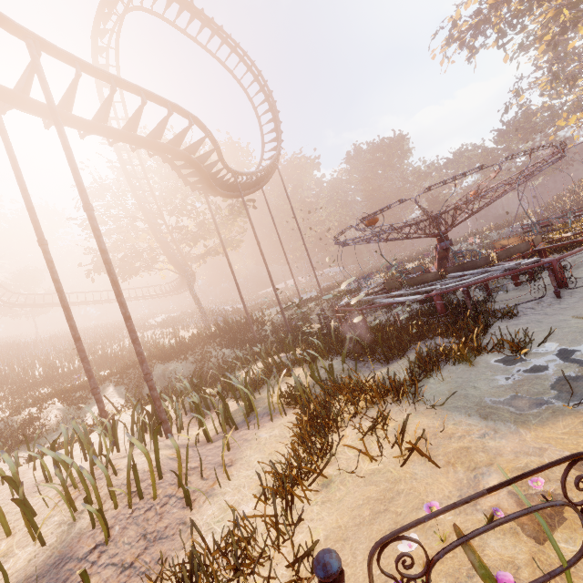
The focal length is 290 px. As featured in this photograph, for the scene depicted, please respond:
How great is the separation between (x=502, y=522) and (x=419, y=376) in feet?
13.2

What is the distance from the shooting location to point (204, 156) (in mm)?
12531

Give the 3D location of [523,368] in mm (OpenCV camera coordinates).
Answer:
(3852, 1279, 4844)

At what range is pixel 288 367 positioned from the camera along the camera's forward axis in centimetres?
919

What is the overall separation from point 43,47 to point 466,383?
11.4 meters

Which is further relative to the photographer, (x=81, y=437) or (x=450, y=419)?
(x=81, y=437)

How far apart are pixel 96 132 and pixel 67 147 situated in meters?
2.32

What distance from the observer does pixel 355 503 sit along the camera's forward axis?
10.7ft

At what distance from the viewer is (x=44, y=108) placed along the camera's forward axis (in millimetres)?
7188

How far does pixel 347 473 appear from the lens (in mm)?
3779

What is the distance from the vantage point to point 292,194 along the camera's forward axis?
7744 cm

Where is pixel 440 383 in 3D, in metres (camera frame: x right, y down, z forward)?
(2.69, 1.67, 5.26)

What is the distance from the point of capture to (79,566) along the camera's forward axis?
3598 mm

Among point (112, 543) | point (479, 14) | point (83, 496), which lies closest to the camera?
point (112, 543)

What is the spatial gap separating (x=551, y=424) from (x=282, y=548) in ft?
11.0

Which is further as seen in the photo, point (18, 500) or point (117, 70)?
point (117, 70)

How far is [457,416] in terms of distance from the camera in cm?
419

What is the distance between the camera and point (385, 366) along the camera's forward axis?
7738 millimetres

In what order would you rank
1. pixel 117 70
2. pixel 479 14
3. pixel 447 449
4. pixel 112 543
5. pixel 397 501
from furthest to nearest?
pixel 479 14 → pixel 117 70 → pixel 112 543 → pixel 447 449 → pixel 397 501

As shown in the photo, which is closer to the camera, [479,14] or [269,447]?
[269,447]

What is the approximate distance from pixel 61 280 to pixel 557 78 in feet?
315

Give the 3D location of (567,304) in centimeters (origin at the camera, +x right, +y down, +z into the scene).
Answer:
(658, 32, 696)

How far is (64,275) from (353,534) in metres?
90.7
